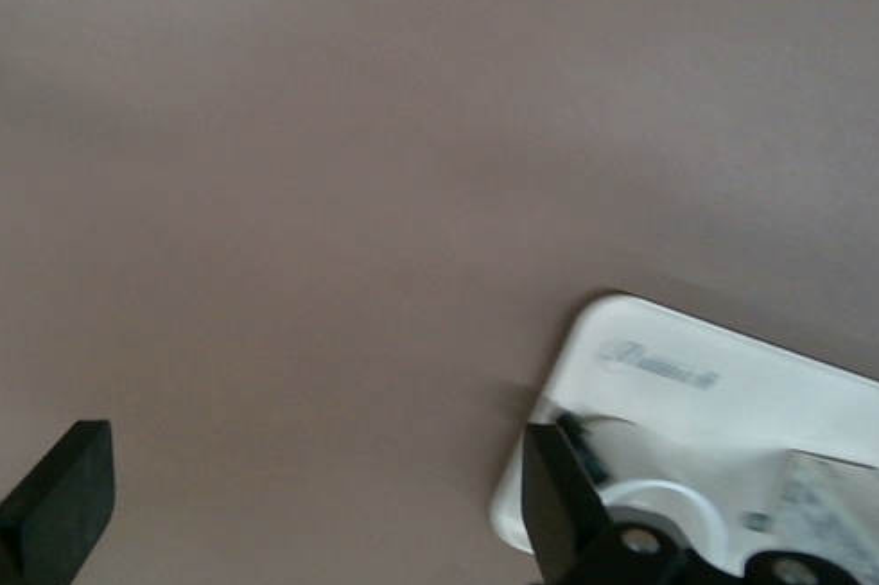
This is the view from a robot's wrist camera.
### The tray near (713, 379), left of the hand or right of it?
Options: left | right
right

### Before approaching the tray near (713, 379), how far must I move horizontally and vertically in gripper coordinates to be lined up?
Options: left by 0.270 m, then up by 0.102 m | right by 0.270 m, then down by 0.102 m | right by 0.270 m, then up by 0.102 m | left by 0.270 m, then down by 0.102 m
right by 0.270 m, then down by 0.102 m

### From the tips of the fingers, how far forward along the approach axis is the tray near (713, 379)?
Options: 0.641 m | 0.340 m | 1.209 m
0.340 m

